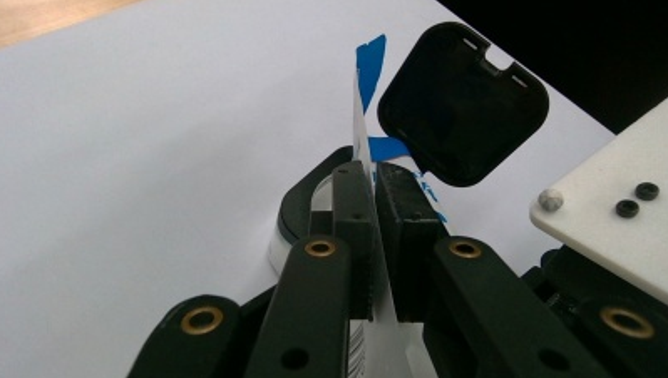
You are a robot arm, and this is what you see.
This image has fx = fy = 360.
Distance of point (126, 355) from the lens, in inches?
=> 8.3
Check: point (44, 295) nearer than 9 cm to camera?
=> No.
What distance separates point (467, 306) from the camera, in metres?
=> 0.059
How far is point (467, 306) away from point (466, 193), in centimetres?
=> 29.0
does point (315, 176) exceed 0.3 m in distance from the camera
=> No.
